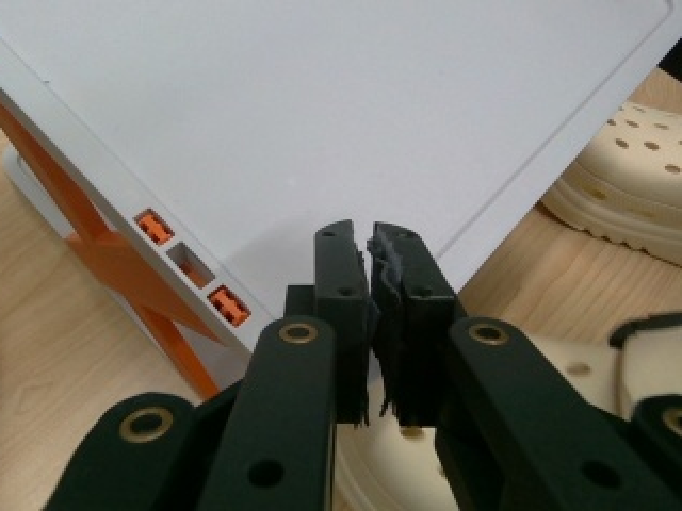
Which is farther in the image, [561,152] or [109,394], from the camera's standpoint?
[109,394]

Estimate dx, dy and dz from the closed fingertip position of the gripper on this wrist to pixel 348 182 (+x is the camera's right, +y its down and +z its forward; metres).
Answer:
(-0.002, -0.028, 0.013)

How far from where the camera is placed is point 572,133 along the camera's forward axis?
0.152 meters

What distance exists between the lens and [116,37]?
0.132m

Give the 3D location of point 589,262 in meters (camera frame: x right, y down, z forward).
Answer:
(0.184, 0.006, 0.352)

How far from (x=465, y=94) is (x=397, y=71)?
0.023m

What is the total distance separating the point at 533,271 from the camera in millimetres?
338

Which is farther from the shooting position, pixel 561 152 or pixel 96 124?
pixel 561 152

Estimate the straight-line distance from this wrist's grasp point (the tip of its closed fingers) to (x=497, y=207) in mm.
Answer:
49

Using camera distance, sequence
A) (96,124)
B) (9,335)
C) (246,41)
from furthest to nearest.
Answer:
1. (9,335)
2. (246,41)
3. (96,124)

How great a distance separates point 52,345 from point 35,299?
3.1 cm

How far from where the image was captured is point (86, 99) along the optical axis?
120 mm

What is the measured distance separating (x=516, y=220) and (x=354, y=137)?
0.168ft

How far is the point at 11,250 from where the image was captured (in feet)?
0.870

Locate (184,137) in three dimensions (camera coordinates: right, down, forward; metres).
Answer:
(-0.042, -0.032, 0.122)

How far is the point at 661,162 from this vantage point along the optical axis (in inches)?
12.53

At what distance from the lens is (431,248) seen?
12.3 centimetres

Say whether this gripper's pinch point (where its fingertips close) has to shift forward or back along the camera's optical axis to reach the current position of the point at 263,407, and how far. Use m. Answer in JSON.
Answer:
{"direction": "back", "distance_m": 0.057}

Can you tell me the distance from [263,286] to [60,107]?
7.3 cm

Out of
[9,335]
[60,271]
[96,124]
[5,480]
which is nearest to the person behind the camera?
[96,124]

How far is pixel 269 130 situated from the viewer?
0.129m

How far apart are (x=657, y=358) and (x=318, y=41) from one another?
0.180 meters

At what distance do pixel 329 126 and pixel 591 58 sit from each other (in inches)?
4.30

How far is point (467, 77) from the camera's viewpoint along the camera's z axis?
156 mm

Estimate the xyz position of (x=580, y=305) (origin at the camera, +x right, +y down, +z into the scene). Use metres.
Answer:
(0.168, 0.035, 0.333)

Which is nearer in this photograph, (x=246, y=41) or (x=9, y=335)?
(x=246, y=41)

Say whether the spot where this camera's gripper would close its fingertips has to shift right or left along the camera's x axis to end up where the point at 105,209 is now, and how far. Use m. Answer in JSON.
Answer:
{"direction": "left", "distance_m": 0.062}
